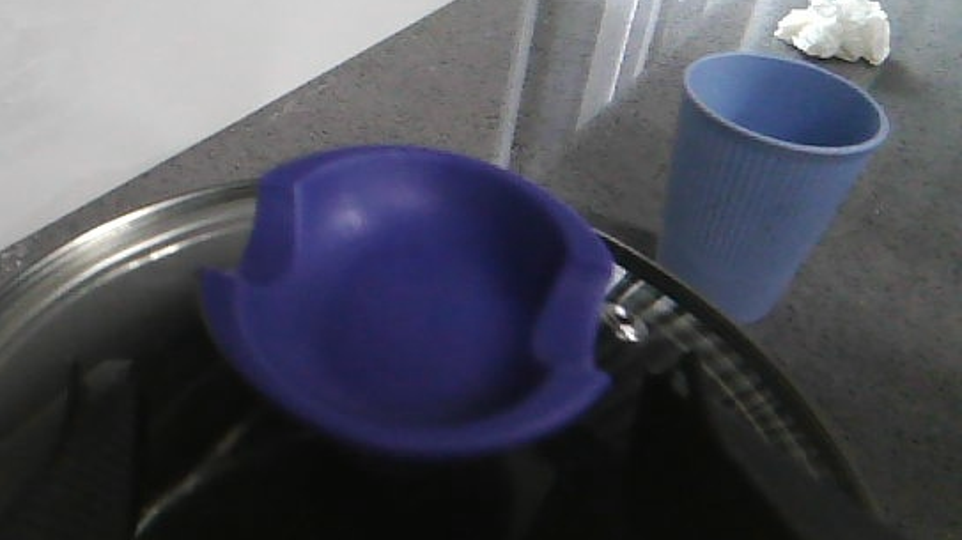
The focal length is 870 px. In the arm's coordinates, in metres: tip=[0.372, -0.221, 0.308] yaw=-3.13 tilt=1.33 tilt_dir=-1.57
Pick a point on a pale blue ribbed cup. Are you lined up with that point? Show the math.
Pale blue ribbed cup: pixel (771, 193)
Where the gripper would land if lowered straight down: (393, 429)
Gap right in the picture ≈ 0.161 m
Gap up in the picture ≈ 0.212 m
Picture right, in the arm's axes = (cos(yaw), sin(yaw)) = (cos(-3.13), sin(-3.13)) = (-1.000, -0.012)
Picture up, in the arm's axes = (-sin(yaw), cos(yaw)) = (0.012, -1.000)
Move = gap right · picture right + gap up · picture up = 0.161 · (-1.000, -0.012) + 0.212 · (0.012, -1.000) = (-0.158, -0.214) m
New position = tip + move = (0.372, -0.221) + (-0.158, -0.214) = (0.214, -0.435) m
Distance to move = √((-0.158)² + (-0.214)²) = 0.266 m
Lined up (within 0.02 m)? 0.266 ≥ 0.02, so no
